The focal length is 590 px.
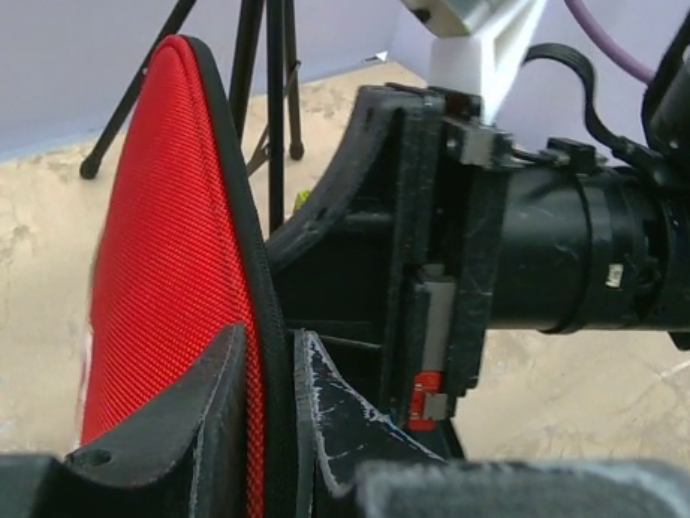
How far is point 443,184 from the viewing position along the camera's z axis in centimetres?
16.6

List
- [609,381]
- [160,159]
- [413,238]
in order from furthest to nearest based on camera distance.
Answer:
1. [609,381]
2. [160,159]
3. [413,238]

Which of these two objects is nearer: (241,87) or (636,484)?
(636,484)

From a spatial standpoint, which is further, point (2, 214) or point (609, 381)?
point (609, 381)

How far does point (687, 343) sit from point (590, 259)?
0.077 metres

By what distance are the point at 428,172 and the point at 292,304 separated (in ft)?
0.192

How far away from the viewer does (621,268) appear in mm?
179

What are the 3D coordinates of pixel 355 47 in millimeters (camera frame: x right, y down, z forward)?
(16, -338, 924)

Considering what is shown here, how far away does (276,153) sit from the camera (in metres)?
0.459

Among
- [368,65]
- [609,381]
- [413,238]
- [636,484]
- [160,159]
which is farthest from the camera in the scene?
[368,65]

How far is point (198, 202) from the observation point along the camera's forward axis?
7.27 inches

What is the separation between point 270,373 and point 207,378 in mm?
25

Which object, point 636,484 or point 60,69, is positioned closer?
point 636,484

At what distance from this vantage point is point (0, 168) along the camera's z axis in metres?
0.572

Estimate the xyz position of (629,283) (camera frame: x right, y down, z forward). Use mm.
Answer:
(85, 7, 181)

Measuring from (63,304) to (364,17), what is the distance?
2.117 ft

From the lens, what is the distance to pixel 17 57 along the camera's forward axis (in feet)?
1.822

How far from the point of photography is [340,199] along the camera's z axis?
168 millimetres

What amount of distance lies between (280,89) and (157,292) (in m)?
0.297

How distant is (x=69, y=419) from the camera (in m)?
0.416

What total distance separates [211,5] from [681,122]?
63.8 cm

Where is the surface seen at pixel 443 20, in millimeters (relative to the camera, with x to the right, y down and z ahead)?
(28, -67, 164)

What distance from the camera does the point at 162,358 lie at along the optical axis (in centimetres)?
16.3
